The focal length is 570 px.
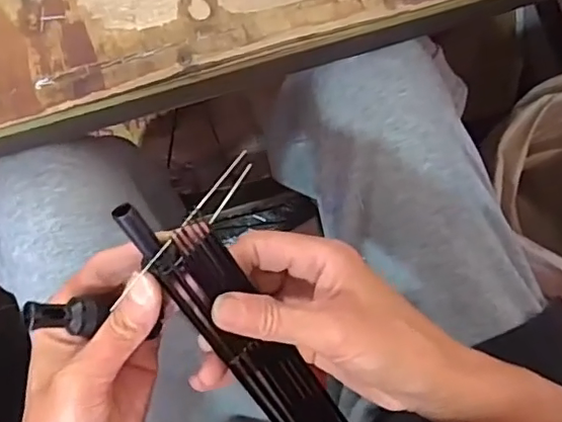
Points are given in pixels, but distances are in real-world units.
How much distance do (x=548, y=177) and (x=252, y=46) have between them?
2.643 ft

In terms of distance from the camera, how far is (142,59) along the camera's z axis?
1.184 feet

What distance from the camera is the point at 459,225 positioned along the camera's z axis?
0.421 m

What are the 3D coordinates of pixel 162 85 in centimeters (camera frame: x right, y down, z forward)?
(-7.8, -8.2, 36.5)

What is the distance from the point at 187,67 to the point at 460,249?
232 millimetres

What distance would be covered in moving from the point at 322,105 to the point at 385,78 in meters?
0.053

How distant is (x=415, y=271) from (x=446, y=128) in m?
0.107

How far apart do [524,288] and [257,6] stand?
0.958 feet

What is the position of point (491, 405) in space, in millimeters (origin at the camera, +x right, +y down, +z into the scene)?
(102, 95, 289)

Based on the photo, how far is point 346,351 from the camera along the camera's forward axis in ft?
0.899

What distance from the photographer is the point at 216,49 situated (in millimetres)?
364

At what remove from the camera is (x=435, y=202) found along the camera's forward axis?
417 millimetres

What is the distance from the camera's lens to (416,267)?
42.8 cm

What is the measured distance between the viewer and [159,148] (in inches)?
42.03

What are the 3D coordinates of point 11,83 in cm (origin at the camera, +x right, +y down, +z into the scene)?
(-17.3, -8.2, 35.4)

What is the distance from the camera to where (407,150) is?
0.409 meters

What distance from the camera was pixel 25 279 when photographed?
394 mm

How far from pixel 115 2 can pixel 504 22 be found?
3.030 feet
